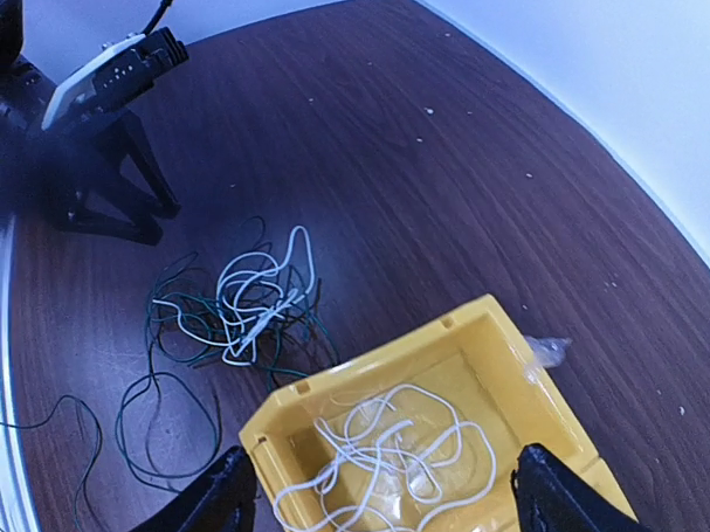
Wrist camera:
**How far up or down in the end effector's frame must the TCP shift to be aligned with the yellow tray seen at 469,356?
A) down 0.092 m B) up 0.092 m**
A

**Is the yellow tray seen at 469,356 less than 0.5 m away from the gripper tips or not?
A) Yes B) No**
A

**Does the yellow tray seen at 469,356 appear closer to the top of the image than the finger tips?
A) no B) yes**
B

